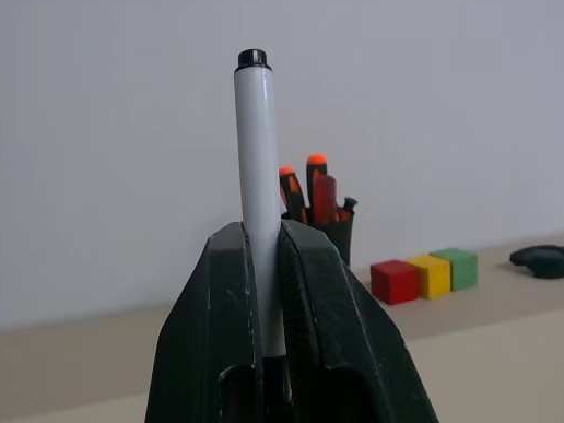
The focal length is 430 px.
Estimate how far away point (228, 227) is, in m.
0.09
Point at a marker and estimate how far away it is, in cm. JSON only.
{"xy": [255, 100], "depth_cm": 9.5}
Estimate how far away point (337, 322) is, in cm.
6.2
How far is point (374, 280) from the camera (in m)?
0.55
